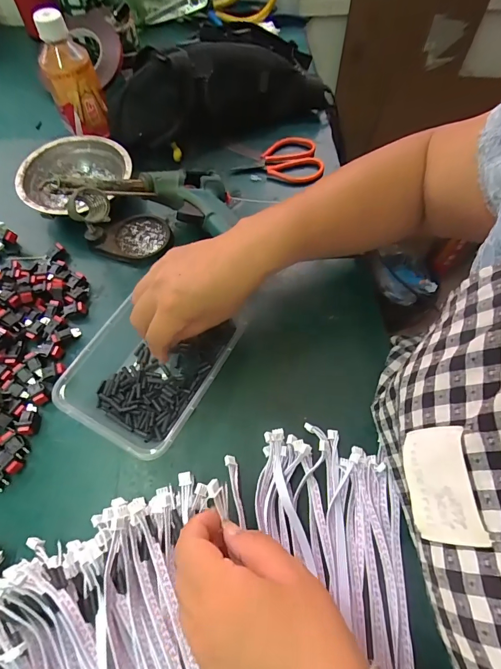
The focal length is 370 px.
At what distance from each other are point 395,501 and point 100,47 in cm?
68.8

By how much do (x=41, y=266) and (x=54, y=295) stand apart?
4.3 centimetres

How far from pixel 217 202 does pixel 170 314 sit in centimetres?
17.3

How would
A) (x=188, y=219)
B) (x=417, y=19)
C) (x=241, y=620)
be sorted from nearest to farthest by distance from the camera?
(x=241, y=620) → (x=188, y=219) → (x=417, y=19)

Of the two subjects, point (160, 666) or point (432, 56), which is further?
point (432, 56)

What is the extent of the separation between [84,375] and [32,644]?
19.0cm

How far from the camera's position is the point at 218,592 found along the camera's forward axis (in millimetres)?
191

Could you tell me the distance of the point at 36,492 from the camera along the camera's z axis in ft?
0.99

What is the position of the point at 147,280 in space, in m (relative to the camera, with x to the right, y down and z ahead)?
(-0.083, -0.044, 0.297)

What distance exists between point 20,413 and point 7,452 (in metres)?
0.03

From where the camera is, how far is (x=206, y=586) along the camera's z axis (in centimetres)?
19.5

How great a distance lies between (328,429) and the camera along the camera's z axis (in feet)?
1.05

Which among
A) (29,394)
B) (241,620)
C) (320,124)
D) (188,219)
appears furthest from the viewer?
(320,124)

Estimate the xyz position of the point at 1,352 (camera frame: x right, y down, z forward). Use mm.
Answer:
(-237, 17, 351)

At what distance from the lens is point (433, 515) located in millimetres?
200

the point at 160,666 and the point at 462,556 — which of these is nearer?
the point at 462,556

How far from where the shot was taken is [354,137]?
77.1cm

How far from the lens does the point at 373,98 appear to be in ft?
2.28

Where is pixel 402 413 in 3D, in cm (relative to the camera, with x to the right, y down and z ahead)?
(9.9, 5.1, 23.9)

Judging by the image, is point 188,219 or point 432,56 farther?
point 432,56

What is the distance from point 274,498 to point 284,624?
4.64 inches

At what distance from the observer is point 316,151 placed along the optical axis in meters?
0.47

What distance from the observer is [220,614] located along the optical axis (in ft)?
0.60
